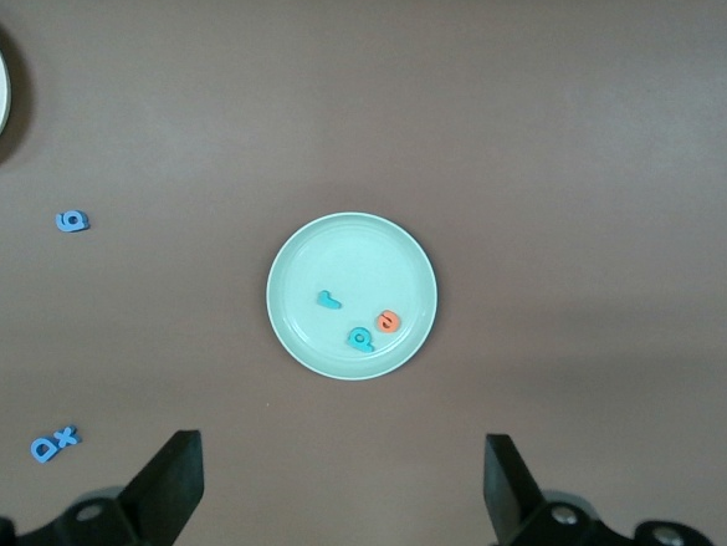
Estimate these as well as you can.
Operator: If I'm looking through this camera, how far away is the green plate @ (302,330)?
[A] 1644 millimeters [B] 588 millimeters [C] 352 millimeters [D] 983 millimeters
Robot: B
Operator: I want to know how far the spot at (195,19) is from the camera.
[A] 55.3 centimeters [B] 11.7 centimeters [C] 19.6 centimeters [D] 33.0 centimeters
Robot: A
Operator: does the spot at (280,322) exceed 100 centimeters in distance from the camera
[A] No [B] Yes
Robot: A
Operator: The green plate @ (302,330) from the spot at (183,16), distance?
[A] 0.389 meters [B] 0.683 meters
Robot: A
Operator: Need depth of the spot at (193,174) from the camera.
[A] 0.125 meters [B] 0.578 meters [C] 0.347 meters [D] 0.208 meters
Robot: B
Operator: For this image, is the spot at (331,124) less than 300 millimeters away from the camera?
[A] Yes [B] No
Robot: B
